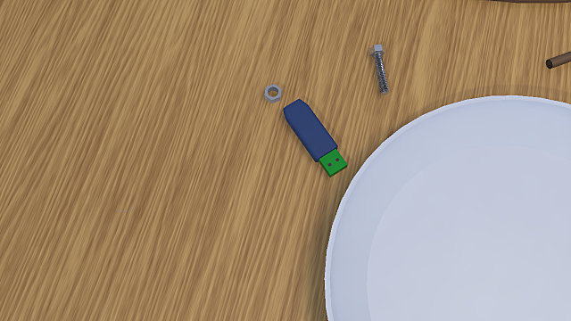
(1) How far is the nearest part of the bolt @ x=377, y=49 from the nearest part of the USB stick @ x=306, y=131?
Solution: Approx. 1.6in.
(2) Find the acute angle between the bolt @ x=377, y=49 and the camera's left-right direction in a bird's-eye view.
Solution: Approx. 84°.
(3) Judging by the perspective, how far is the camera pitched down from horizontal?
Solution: Approx. 71°.
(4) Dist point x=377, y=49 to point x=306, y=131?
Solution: Approx. 2.7in.
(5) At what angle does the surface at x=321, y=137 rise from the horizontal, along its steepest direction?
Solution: Approx. 0°.
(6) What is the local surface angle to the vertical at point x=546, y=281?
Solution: Approx. 90°.
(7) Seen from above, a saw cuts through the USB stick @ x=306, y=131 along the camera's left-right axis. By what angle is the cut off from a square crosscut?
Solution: Approx. 31°.
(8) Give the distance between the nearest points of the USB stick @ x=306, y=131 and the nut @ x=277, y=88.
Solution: Approx. 0.3in.
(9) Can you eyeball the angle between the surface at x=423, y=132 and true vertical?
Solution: Approx. 47°.
